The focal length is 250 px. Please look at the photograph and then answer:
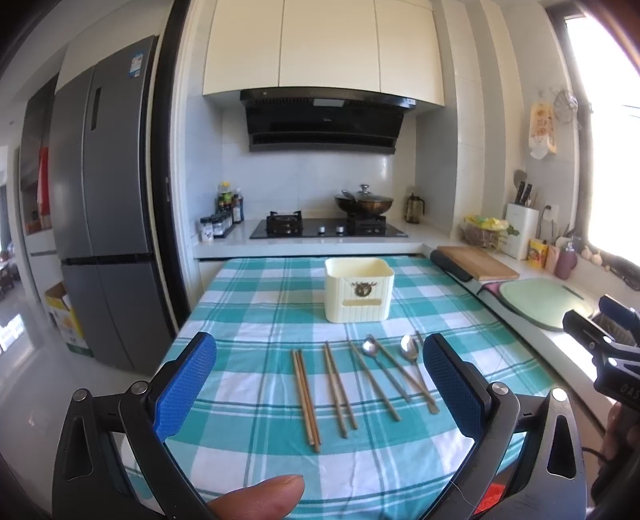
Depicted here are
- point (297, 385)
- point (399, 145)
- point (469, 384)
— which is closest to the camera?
point (469, 384)

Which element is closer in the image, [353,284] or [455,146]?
[353,284]

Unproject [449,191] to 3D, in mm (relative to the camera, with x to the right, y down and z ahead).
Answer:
(696, -392, 1139)

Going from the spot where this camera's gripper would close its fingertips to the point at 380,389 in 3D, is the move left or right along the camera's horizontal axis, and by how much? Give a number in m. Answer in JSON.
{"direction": "right", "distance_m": 0.111}

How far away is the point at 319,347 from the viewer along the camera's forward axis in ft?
1.679

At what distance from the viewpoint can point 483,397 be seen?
0.061 m

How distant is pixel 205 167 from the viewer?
109.3cm

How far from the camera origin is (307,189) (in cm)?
149.9

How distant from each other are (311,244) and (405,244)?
16.52 inches

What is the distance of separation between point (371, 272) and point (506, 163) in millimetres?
948

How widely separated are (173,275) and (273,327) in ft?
2.113

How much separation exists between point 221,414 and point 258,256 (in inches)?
29.34

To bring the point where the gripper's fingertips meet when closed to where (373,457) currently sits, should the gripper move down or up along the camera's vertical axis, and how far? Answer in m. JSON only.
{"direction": "down", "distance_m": 0.236}

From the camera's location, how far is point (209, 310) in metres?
0.632

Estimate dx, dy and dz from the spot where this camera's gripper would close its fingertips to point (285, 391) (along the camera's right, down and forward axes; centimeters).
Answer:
(-5.8, 18.8, 26.4)

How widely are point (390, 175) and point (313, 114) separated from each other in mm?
654

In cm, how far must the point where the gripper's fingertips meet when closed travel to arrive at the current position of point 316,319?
49.4

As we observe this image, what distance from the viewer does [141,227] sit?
85.8 centimetres

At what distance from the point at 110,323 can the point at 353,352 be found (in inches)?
53.93

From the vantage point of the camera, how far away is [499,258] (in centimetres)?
88.3

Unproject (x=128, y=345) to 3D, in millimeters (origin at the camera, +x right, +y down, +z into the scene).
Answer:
(-1101, 464, 1064)

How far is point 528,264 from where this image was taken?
2.690 feet

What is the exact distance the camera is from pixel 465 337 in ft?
1.686

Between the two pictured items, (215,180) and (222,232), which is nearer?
(222,232)

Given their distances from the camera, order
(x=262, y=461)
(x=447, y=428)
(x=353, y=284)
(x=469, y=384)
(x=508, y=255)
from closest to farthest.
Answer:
(x=469, y=384) → (x=262, y=461) → (x=447, y=428) → (x=353, y=284) → (x=508, y=255)

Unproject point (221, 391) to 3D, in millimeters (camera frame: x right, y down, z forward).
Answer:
(-174, 227, 379)

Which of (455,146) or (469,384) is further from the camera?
(455,146)
